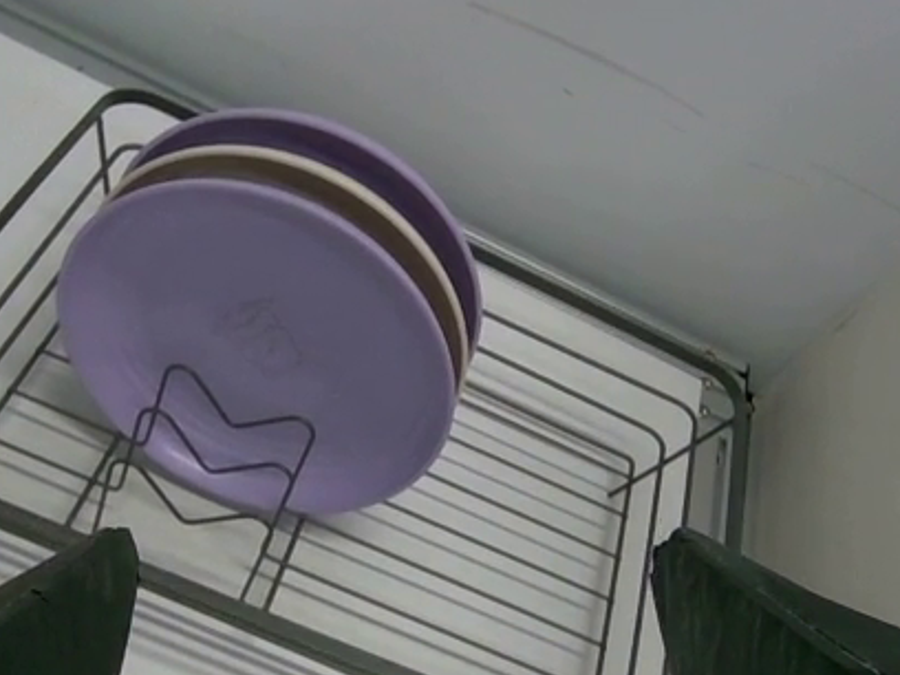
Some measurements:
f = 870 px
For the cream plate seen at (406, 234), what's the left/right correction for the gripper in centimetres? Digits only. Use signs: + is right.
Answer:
0.3
